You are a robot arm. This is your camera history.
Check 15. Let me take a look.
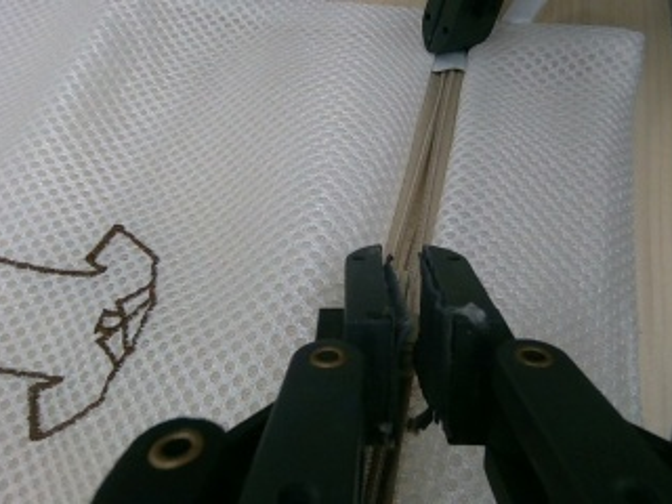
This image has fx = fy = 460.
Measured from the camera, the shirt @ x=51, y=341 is 13.9 cm away.
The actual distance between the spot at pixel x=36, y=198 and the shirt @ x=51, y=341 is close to 5.1 cm.
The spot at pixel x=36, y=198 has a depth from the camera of 15.8 cm.
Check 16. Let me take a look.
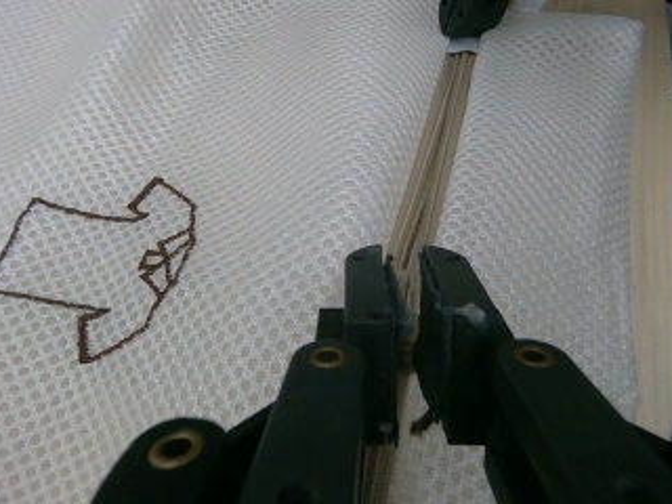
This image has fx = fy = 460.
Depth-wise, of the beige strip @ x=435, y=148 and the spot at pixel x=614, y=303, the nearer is the spot at pixel x=614, y=303.
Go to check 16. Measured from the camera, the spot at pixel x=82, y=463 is 12.6 cm away.
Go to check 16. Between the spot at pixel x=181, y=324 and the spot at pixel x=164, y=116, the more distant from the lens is the spot at pixel x=164, y=116.
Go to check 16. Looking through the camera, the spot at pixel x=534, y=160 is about 15.9 cm away.
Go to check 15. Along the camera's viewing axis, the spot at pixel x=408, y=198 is 15.3 cm out.
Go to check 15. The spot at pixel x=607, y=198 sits 14.3 cm from the camera.
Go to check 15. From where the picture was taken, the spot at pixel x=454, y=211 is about 14.5 cm away.
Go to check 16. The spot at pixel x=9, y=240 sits 15.6 cm from the camera.
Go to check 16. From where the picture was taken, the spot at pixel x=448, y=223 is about 14.7 cm away.
